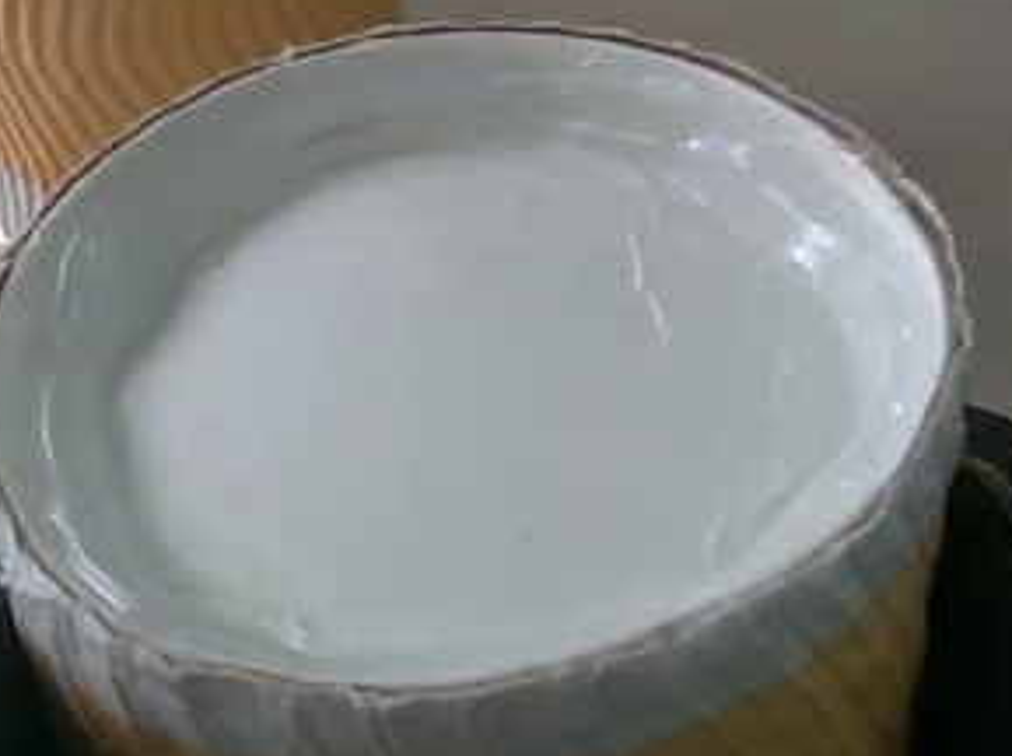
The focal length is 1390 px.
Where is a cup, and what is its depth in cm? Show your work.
Position in the image: (463, 400)
Endpoints: (19, 621), (922, 621)
Span in the image = 922 - 19 = 903 px
Physical span ~ 4.7 cm
Distance from the camera = focal length * physical span / span in the image = 1390 * 4.7 / 903 = 7.2 cm
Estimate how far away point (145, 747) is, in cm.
6.8
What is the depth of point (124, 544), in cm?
7.1
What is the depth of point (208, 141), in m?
0.09
